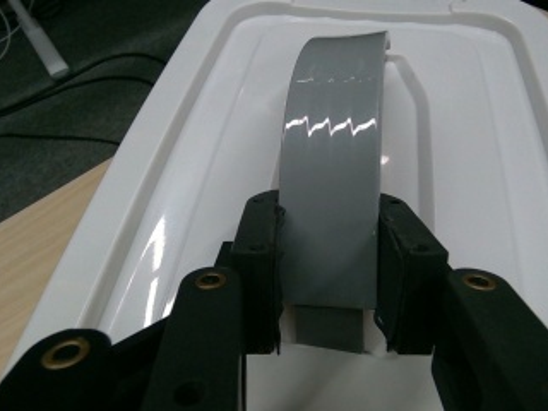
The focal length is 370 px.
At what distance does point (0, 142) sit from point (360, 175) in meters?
1.489

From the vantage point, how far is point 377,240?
3.81 inches

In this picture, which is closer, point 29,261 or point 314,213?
point 314,213

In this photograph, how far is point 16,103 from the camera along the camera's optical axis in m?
1.363

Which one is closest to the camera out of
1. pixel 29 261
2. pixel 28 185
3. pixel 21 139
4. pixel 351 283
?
pixel 351 283

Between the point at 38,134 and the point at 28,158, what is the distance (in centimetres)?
10.5

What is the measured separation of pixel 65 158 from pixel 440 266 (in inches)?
52.39

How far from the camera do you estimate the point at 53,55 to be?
4.742 feet

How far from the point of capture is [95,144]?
1228 mm

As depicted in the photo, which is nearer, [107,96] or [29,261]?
[29,261]

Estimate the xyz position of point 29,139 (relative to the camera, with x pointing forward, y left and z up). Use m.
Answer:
(1.260, 0.802, 0.218)

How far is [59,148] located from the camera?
1.229 meters

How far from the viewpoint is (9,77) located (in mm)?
1449

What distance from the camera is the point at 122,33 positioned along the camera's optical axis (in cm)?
157.2

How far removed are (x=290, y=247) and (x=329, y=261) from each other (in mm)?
12

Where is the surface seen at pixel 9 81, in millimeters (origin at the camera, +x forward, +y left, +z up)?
(1436, 989, 466)

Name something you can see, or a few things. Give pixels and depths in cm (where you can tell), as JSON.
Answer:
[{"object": "grey handle", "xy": [333, 196], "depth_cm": 10.3}, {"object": "white lid", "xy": [514, 172]}]

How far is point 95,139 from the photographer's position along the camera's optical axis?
124.1 cm
